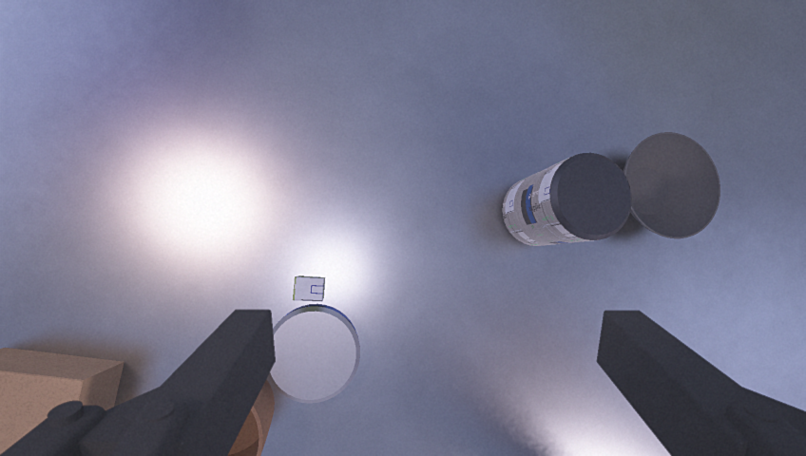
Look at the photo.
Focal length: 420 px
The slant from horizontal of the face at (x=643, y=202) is 0 degrees.
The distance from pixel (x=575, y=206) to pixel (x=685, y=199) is 8 inches.
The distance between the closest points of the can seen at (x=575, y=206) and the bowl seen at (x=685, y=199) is 2 inches.
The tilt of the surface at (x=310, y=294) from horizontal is 1 degree.
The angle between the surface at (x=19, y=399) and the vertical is 90 degrees.
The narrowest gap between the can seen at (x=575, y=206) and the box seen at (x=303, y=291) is 8 inches.
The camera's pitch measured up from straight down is 10 degrees.
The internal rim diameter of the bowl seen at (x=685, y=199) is 4 inches.
